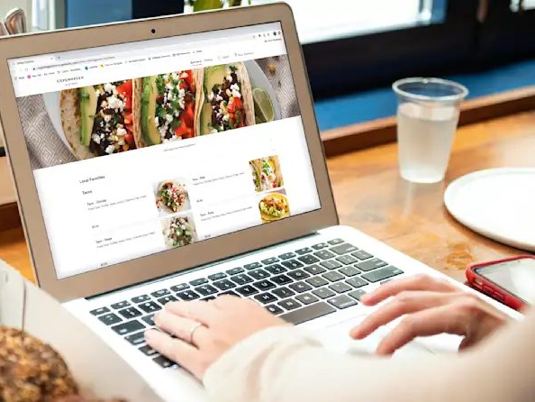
The span of the clear plastic cup along its longest direction is 0.112 m.
The true length of the laptop keyboard, not its pixel size, is 0.253 m.
The camera sees the laptop keyboard at a depth of 0.960 m.
The distance between the lens and the clear plastic cup is 1.218 m.
